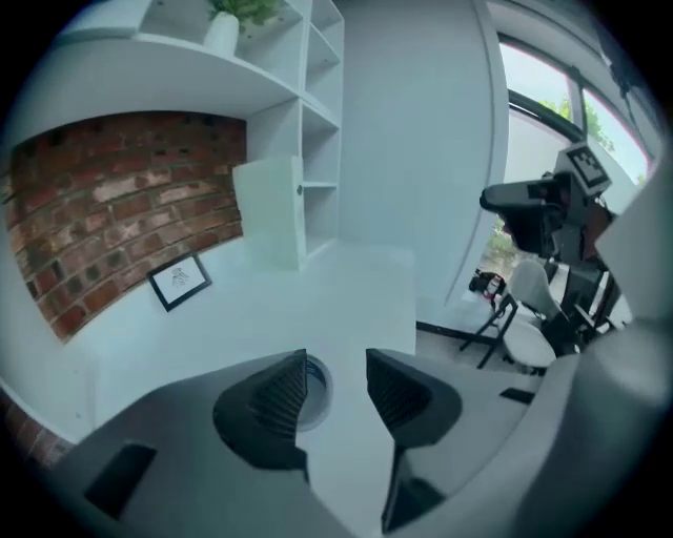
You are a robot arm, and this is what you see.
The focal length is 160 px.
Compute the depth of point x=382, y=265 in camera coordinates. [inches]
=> 21.4 in
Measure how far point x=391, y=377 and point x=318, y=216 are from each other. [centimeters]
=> 76.0 cm
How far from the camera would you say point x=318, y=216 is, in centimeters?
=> 75.1 cm
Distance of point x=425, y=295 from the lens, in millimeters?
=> 1042 mm
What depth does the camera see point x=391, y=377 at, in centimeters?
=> 7.1 cm
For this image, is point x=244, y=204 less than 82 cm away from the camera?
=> yes
